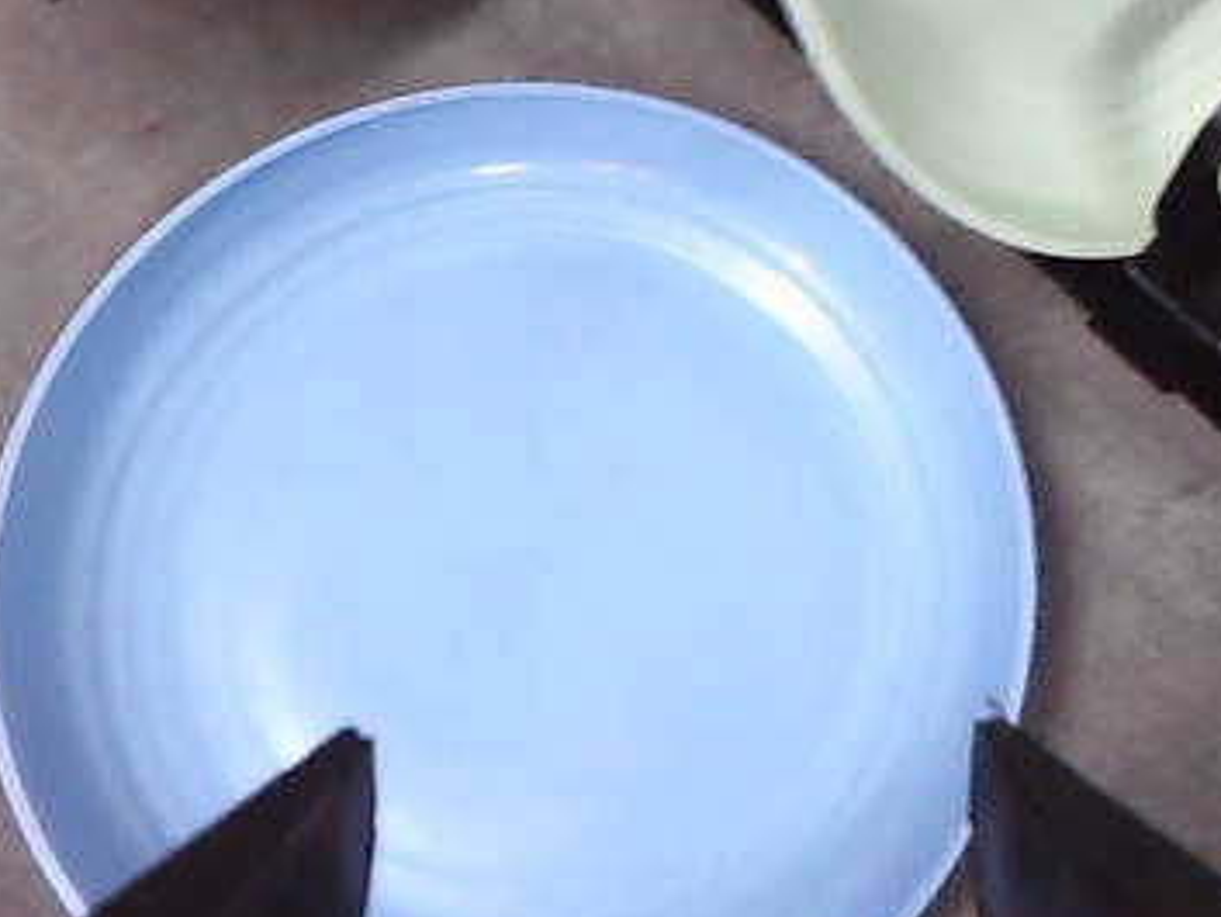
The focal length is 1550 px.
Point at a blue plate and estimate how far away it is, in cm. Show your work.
Position in the image: (517, 579)
Edge pixels: (92, 295), (938, 889)
Apparent size = √((938 - 92)² + (889 - 295)²) = 1034 px
Real size ≈ 19.8 cm
Distance = focal length · real size / apparent size = 1550 · 19.8 / 1034 = 29.7 cm
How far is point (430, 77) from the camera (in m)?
0.360
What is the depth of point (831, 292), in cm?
32.5
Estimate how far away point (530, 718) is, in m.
0.308
